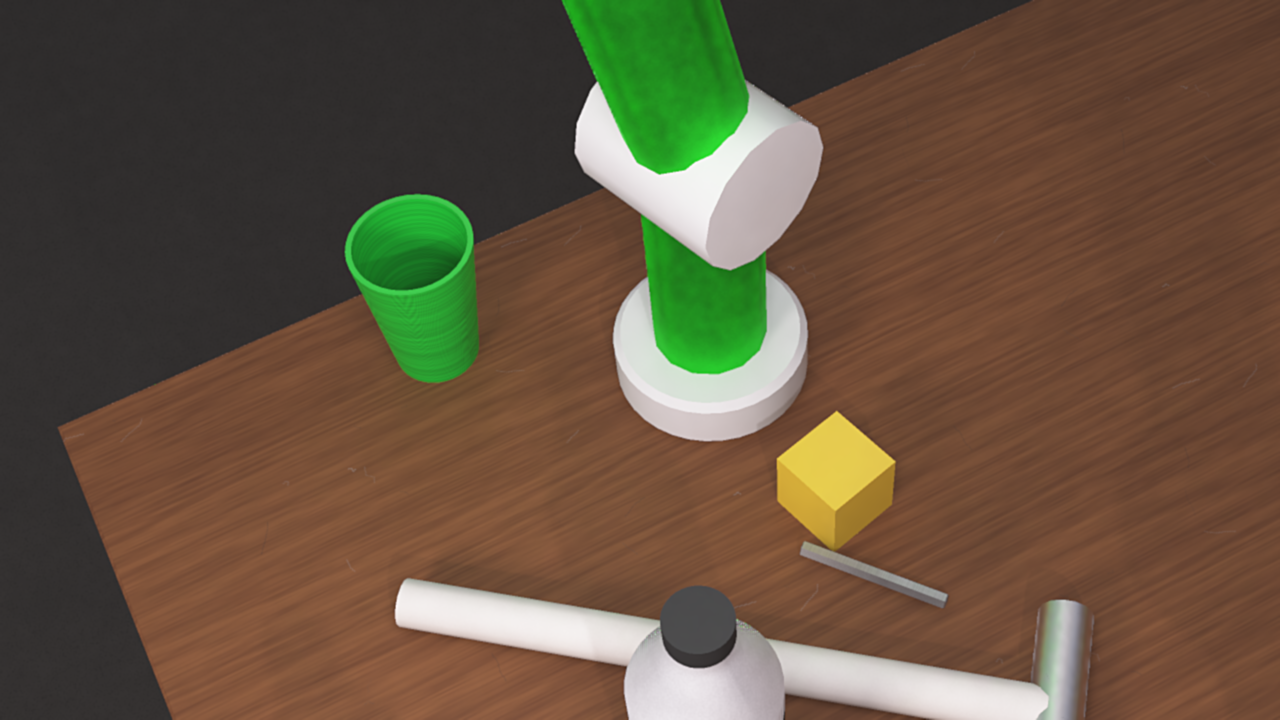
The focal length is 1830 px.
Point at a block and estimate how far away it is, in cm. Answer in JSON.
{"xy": [835, 481], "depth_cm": 93.0}
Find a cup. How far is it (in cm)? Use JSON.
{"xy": [417, 259], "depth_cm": 102.3}
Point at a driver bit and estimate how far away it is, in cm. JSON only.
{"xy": [874, 574], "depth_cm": 93.8}
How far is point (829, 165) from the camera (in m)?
1.108
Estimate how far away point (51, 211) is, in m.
2.162
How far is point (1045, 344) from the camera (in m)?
1.021
